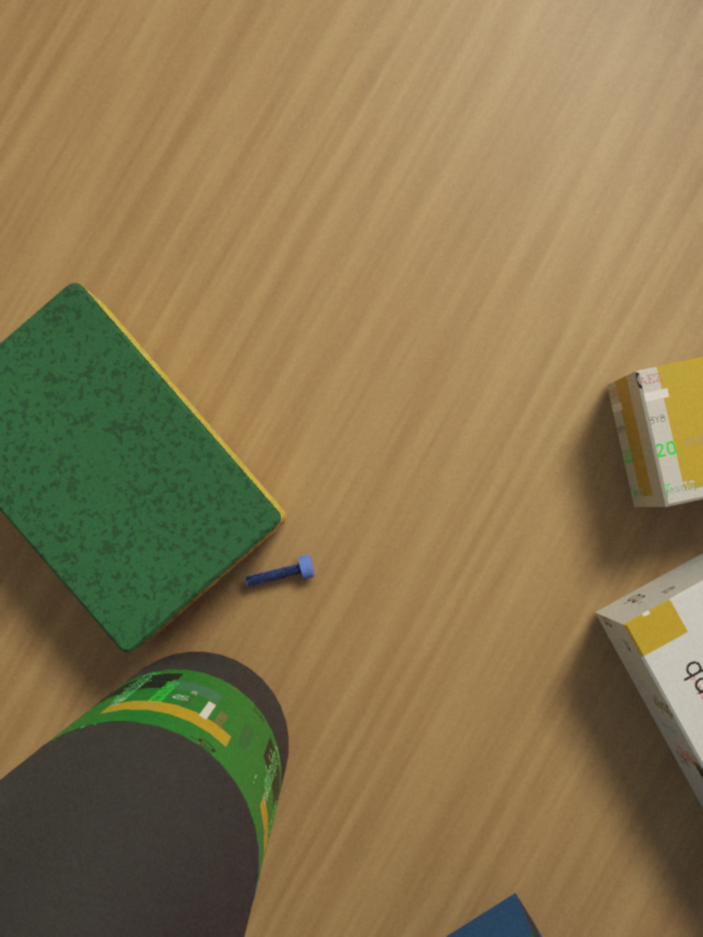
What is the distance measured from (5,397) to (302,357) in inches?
3.69

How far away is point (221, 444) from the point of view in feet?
1.08

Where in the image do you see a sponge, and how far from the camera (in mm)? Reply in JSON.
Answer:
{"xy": [118, 471], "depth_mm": 321}

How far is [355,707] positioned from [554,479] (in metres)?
0.10

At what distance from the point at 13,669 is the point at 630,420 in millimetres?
212

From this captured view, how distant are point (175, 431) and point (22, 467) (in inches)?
1.82

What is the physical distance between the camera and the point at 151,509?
32.1 centimetres

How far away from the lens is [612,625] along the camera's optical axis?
0.33m

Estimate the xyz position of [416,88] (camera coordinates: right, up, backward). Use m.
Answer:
(0.022, 0.125, -0.359)

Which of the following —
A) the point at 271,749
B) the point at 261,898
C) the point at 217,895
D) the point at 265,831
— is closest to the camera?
the point at 217,895

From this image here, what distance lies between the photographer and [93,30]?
0.36m

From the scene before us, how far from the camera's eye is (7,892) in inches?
6.83

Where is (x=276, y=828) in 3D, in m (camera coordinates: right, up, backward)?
(-0.024, -0.116, -0.350)

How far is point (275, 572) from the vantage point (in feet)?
1.14

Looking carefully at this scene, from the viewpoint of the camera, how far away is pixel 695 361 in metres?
0.32

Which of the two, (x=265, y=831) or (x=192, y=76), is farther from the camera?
(x=192, y=76)

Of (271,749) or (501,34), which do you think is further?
(501,34)

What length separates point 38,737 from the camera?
1.151ft
